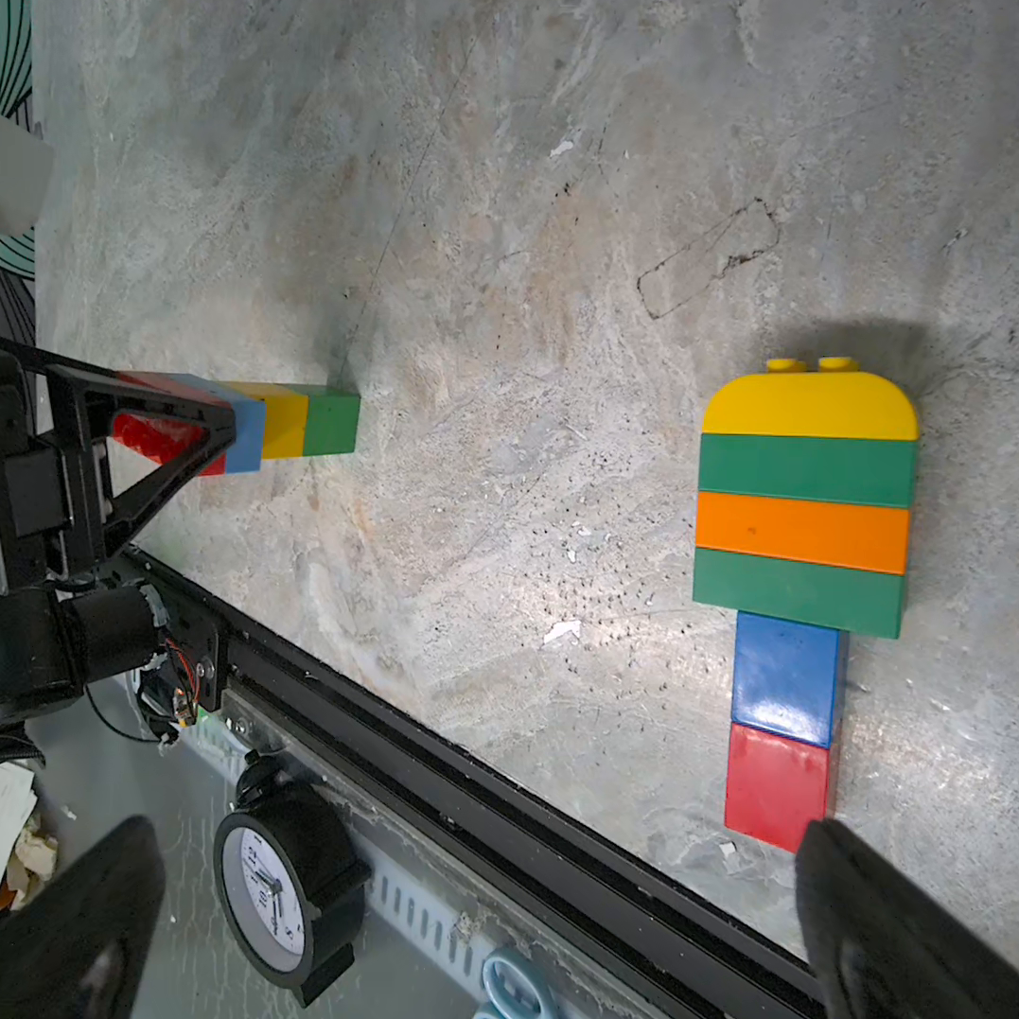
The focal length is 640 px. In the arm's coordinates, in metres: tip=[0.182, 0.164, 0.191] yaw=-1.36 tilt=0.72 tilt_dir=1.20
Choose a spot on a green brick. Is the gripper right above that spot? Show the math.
Green brick: at (816, 594)
Spot straight below the gripper: (745, 618)
Offset right in the picture ~ 0.022 m
Offset up in the picture ~ 0.012 m
Picture right, in the arm's axes = (cos(yaw), sin(yaw)) = (cos(-1.36), sin(-1.36)) = (0.209, -0.978)
Picture up, in the arm's axes = (-sin(yaw), cos(yaw)) = (0.978, 0.209)
Move = offset right * picture right + offset up * picture up = 0.022 * (0.209, -0.978) + 0.012 * (0.978, 0.209) = (0.016, -0.019) m
Target = tip + move = (0.182, 0.164) + (0.016, -0.019) = (0.198, 0.145) m
Length of the move = sqrt(0.016**2 + (-0.019)**2) = 0.025 m
Lined up (within 0.02 m)? 0.025 >= 0.02, so no
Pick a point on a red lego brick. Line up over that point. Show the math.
Red lego brick: at (779, 772)
Spot straight below the gripper: (745, 618)
Offset right in the picture ~ 0.013 m
Offset up in the picture ~ -0.049 m
Picture right, in the arm's axes = (cos(yaw), sin(yaw)) = (cos(-1.36), sin(-1.36)) = (0.209, -0.978)
Picture up, in the arm's axes = (-sin(yaw), cos(yaw)) = (0.978, 0.209)
Move = offset right * picture right + offset up * picture up = 0.013 * (0.209, -0.978) + (-0.049) * (0.978, 0.209) = (-0.045, -0.023) m
Target = tip + move = (0.182, 0.164) + (-0.045, -0.023) = (0.137, 0.141) m
Length of the move = sqrt((-0.045)**2 + (-0.023)**2) = 0.051 m
Lined up already (within 0.02 m)? 0.051 >= 0.02, so no
